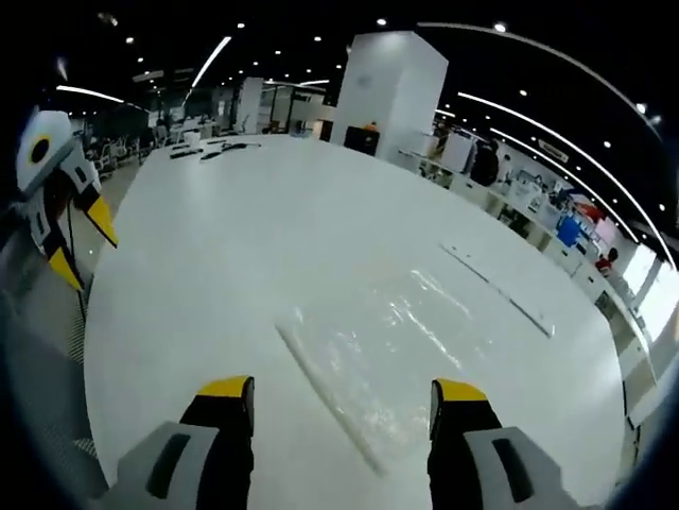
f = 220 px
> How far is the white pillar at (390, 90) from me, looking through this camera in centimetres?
roughly 188 cm
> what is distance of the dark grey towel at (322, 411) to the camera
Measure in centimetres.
dark grey towel not found
